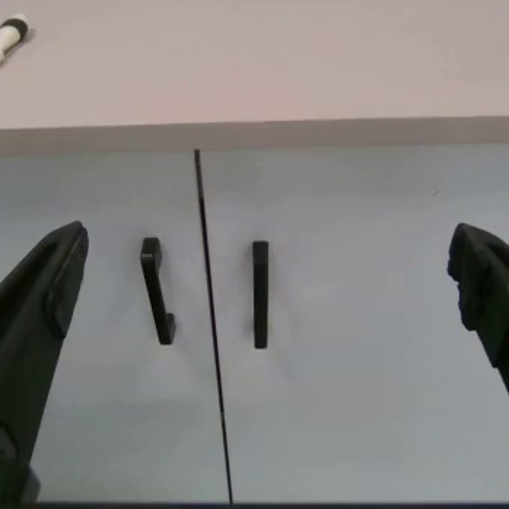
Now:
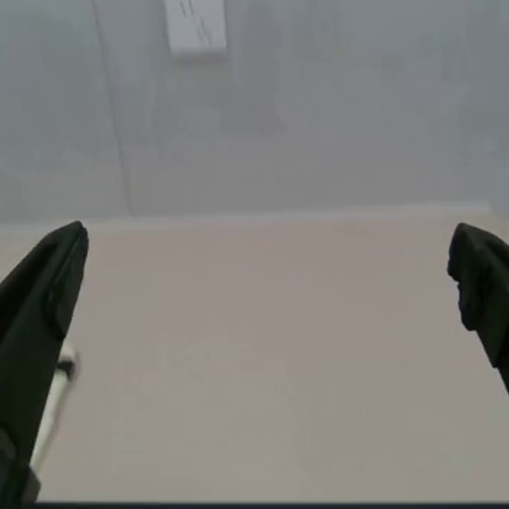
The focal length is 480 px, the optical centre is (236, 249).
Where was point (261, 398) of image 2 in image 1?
[242, 20]
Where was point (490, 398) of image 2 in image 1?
[496, 18]
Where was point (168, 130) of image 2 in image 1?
out of view
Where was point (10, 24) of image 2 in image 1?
out of view
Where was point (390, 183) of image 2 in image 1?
out of view
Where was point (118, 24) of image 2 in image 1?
out of view
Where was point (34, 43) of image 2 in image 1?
out of view
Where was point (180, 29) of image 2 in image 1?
out of view
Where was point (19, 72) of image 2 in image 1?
out of view
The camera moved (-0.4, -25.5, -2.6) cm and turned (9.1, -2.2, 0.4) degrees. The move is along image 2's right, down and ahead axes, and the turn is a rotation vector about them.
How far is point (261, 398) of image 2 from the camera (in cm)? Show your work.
Match in image 1: (242, 20)
Lens distortion: small
Without the rotation = (242, 20) rotated by (-9.1, 2.2, -0.4) degrees = (258, 107)
Shift in y = 107 − 398 = -291 px
Pixels from centre = 107 − 249 = -142 px
Depth = (focal length × move down − pixels from centre × move ahead) / shift = (480 × (-25.5) − (-142) × (-2.6)) / (-291) = (-12240 − 369.2) / (-291) = -12609.2 / (-291) = 43.3 cm
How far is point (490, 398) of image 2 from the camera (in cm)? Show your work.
Match in image 1: (496, 18)
Lens distortion: small
Without the rotation = (496, 18) rotated by (-9.1, 2.2, -0.4) degrees = (502, 100)
Shift in y = 100 − 398 = -298 px
Pixels from centre = 100 − 249 = -149 px
Depth = (focal length × move down − pixels from centre × move ahead) / shift = (480 × (-25.5) − (-149) × (-2.6)) / (-298) = (-12240 − 387.4) / (-298) = -12627.4 / (-298) = 42.4 cm
